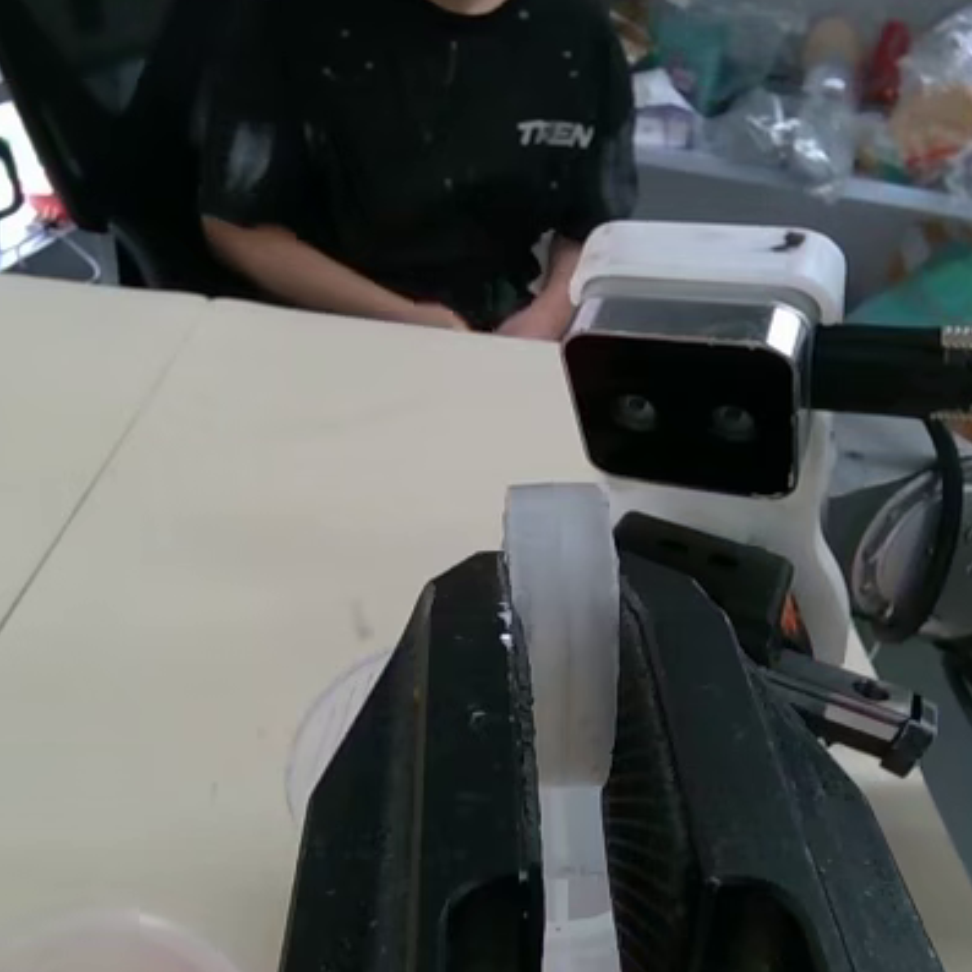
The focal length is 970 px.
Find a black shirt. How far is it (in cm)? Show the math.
Pixel: (407, 118)
Edges: (233, 19), (635, 187)
Size in the image = √((635 - 233)² + (187 - 19)²) = 436 px
True size ≈ 44.8 cm
Distance from the camera = focal length × true size / size in the image = 970 × 44.8 / 436 = 99.7 cm
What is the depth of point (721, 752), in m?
0.067
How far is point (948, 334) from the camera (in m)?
0.152
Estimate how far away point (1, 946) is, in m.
0.206
